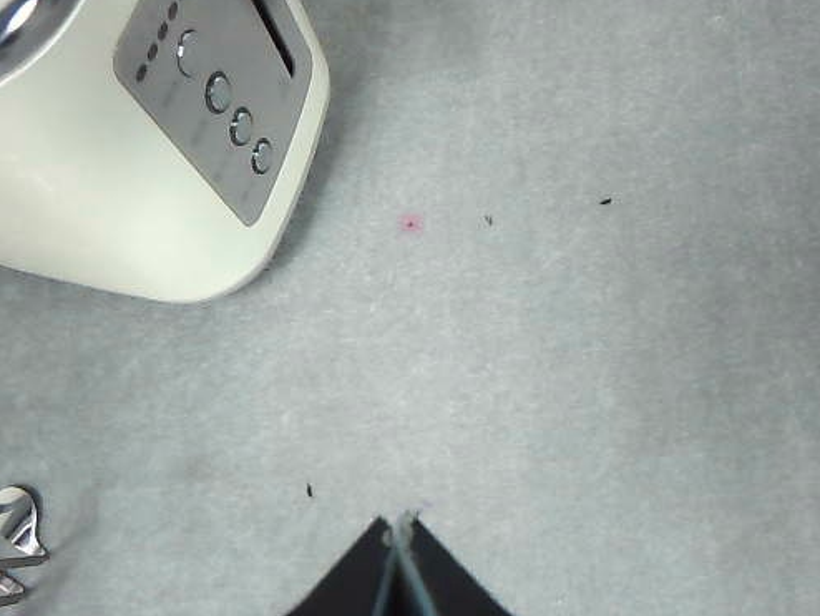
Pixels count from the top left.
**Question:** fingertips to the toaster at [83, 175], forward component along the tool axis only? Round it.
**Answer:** About 13 centimeters, forward only.

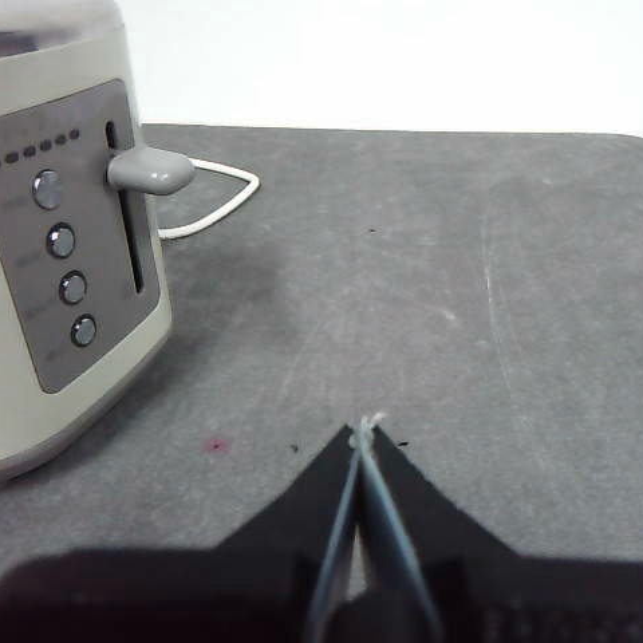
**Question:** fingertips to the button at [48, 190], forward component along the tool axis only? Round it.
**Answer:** About 11 centimeters, forward only.

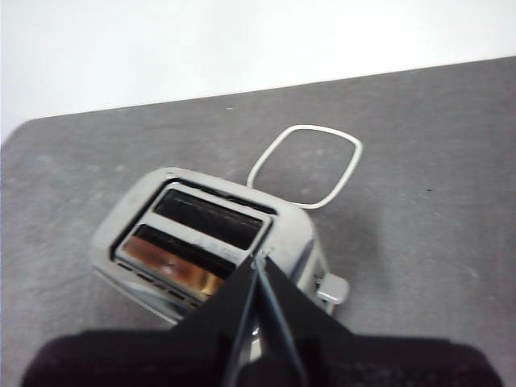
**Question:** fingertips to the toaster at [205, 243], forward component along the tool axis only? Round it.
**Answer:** About 21 centimeters, forward only.

